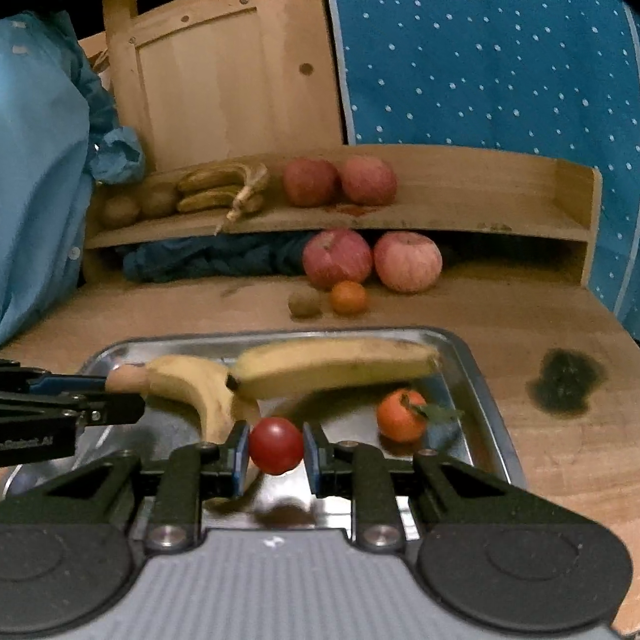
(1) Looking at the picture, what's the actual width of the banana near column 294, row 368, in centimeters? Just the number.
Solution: 3.0
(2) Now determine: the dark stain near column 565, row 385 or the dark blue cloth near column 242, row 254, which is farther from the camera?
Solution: dark blue cloth
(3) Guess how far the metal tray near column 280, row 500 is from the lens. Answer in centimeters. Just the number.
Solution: 17.3
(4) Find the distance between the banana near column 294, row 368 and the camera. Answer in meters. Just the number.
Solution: 0.198
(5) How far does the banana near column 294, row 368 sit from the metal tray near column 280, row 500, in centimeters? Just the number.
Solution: 7.1
